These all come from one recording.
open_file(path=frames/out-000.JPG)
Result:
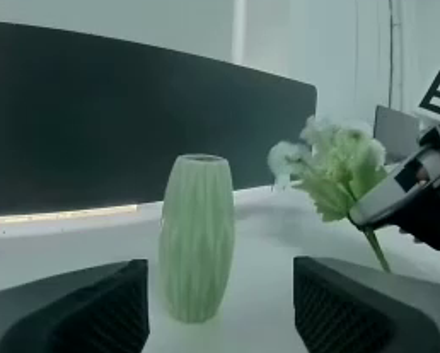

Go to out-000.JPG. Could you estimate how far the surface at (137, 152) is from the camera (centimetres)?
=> about 35cm
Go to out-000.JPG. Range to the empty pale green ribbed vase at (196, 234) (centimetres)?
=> about 17cm
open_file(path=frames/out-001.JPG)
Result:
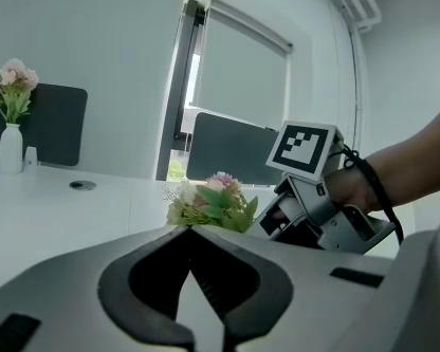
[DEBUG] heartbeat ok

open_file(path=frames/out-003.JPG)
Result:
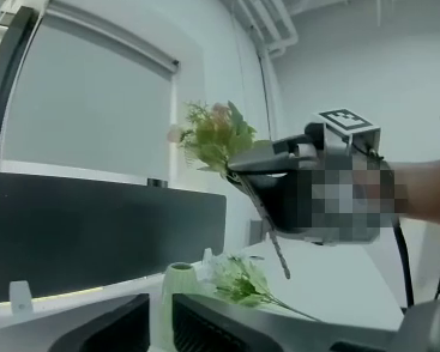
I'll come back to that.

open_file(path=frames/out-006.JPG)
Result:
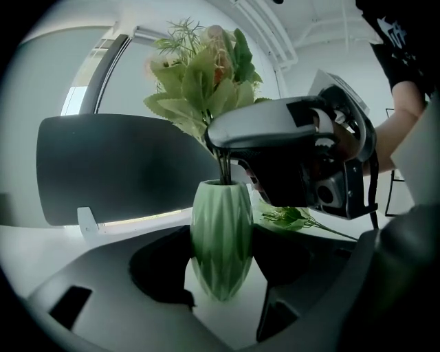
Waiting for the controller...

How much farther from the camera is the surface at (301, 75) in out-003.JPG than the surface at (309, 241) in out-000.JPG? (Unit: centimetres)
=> 166cm
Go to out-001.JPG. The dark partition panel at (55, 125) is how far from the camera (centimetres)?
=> about 28cm
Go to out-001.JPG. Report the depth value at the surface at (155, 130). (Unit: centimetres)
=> about 60cm
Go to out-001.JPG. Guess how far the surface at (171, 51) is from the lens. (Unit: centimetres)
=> about 55cm
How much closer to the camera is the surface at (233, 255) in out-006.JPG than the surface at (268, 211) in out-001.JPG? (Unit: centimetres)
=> 13cm
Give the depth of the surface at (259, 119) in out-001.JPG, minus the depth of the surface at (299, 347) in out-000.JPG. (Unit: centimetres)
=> 79cm
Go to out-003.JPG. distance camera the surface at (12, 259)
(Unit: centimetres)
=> about 14cm
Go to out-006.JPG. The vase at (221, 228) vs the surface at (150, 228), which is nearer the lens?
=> the vase at (221, 228)
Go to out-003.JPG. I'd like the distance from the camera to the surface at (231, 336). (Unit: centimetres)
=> about 6cm
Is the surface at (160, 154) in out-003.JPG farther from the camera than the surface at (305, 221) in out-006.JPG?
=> yep
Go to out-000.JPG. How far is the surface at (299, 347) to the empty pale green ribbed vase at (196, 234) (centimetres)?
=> about 11cm
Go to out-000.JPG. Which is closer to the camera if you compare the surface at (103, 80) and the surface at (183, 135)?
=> the surface at (103, 80)
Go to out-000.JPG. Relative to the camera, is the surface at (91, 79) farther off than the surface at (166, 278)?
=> yep
